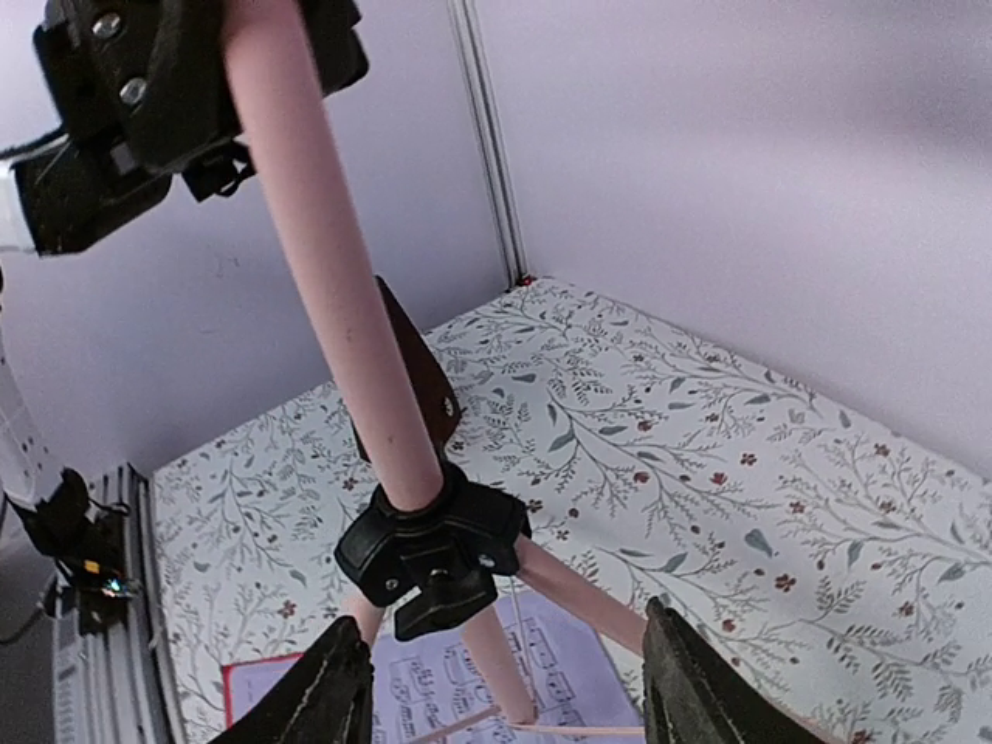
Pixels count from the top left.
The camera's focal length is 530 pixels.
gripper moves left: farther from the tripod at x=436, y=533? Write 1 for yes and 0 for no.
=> 0
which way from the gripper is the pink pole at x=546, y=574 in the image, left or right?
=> right
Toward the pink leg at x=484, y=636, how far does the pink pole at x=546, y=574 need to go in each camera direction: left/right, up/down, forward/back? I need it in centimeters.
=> 2.1 to the left, 4.5 down, 4.0 forward
